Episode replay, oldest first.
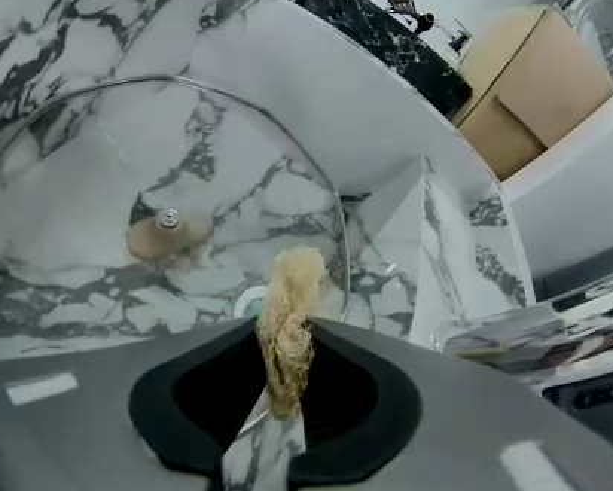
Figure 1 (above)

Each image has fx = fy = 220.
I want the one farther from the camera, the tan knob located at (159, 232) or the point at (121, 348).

tan knob located at (159, 232)

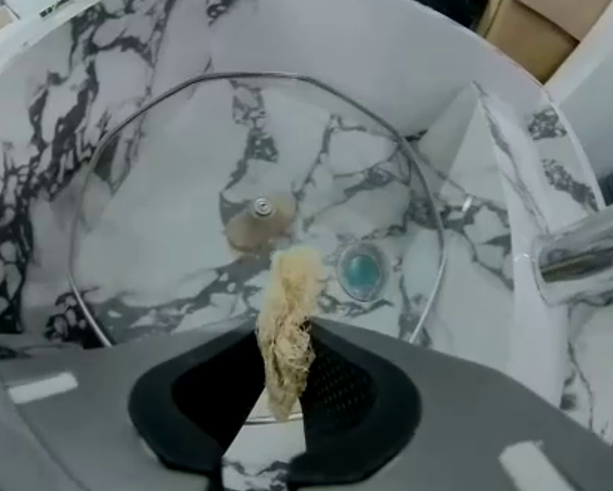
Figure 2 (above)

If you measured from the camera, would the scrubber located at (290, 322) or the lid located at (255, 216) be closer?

scrubber

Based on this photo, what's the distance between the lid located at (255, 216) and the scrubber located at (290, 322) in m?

0.113

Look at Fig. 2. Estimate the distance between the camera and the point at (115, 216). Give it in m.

0.180

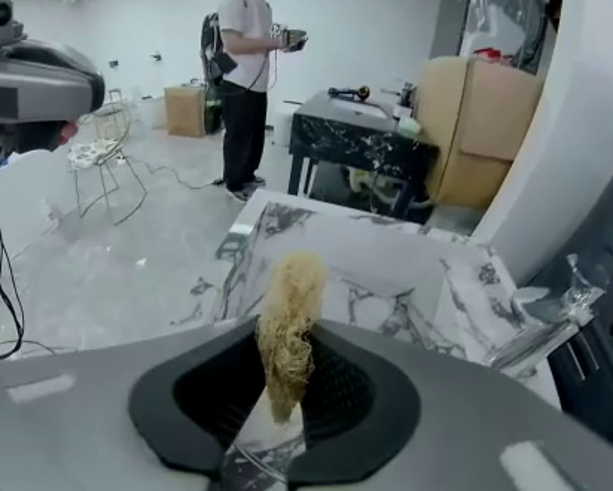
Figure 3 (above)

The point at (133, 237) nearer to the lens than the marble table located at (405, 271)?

no

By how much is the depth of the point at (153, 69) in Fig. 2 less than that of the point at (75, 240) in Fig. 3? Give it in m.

0.985

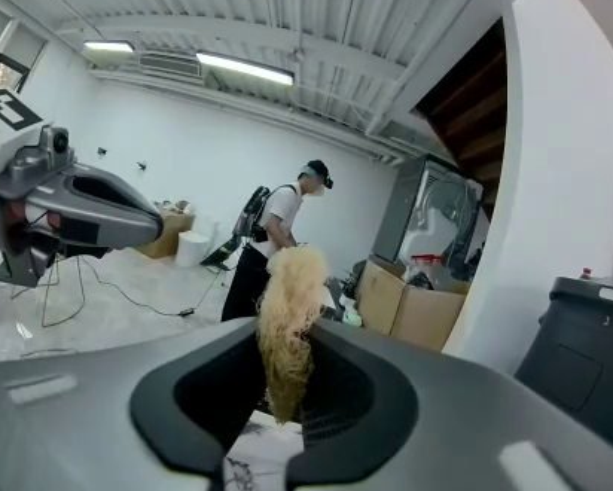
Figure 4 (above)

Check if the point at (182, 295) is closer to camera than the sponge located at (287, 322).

no

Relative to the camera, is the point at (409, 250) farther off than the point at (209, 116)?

no

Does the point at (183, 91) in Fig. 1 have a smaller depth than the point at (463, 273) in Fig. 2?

no

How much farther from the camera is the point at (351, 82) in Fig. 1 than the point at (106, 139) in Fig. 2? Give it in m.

0.053

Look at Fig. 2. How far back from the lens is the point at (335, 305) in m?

0.217

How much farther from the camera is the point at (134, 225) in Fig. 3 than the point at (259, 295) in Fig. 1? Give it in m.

1.158

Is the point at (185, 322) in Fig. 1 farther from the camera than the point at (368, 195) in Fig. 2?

no

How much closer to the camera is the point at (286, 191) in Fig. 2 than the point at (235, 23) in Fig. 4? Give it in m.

1.305

